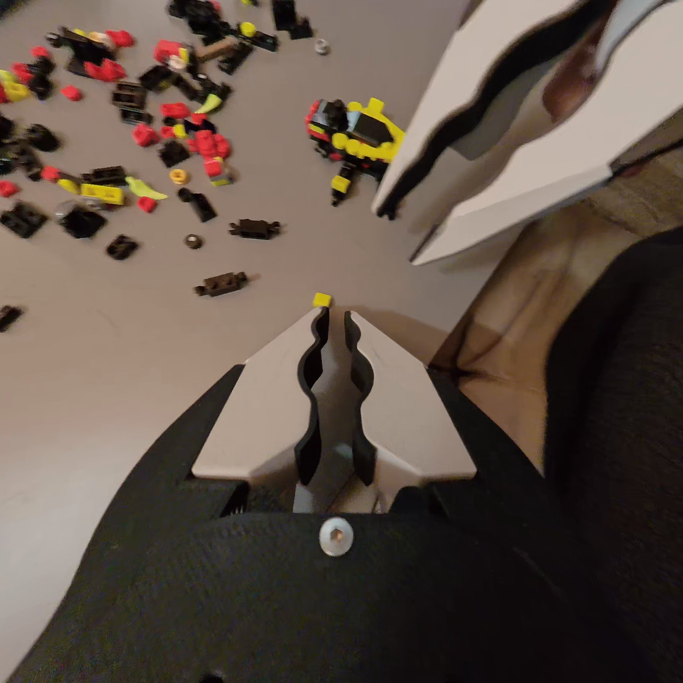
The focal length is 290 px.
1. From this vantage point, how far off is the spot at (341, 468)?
144 millimetres
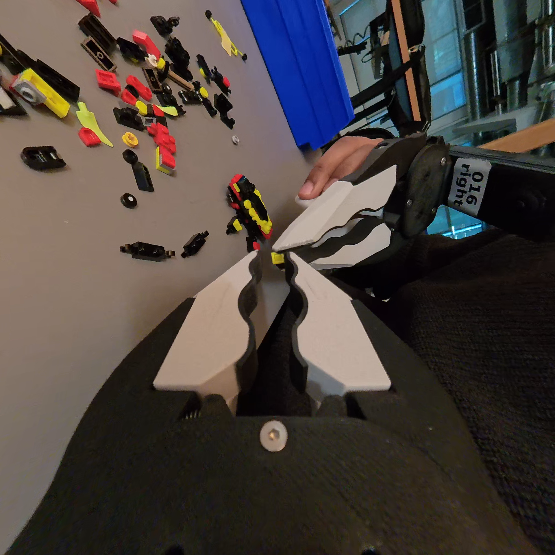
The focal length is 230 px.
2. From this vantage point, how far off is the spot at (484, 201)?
170 millimetres
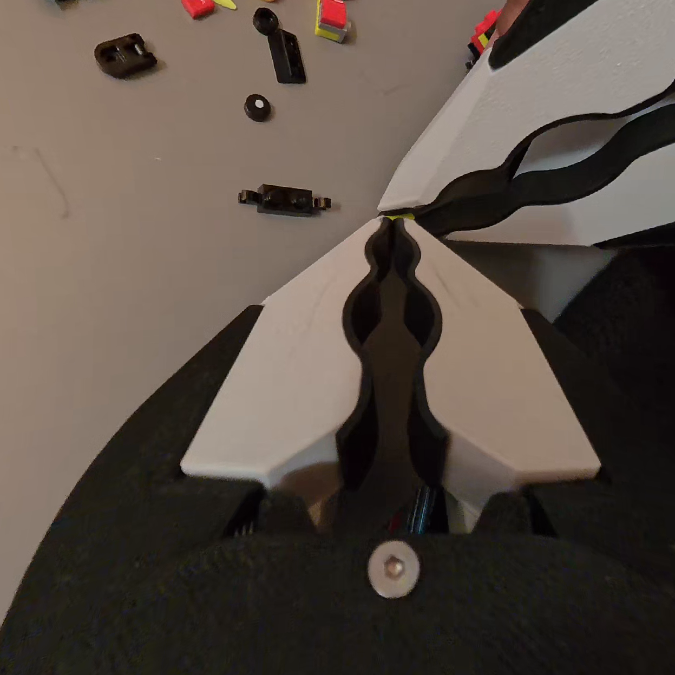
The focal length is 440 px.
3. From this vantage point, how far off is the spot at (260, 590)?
55 millimetres
